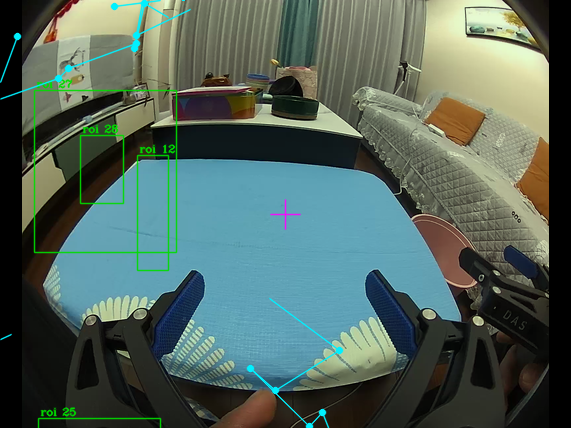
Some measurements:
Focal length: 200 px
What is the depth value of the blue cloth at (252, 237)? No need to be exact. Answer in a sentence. The blue cloth at (252, 237) sits about 12 inches away.
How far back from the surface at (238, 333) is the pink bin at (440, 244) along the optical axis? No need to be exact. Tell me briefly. by 11 inches
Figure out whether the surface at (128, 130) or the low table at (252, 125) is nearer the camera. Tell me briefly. Closer: the low table at (252, 125)
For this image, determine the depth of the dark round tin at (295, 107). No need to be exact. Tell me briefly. Depth: 20 inches.
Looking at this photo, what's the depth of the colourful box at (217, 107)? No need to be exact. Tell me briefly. Maybe 18 inches.
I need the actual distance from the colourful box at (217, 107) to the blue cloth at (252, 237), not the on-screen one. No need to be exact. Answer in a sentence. The distance is about 15 inches.
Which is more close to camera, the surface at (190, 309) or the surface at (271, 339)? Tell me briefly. the surface at (190, 309)
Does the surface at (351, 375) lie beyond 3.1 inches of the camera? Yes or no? yes
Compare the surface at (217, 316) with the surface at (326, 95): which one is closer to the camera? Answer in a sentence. It looks like the surface at (217, 316) is nearer.
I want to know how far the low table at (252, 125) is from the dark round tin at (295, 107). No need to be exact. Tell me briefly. approx 6 inches
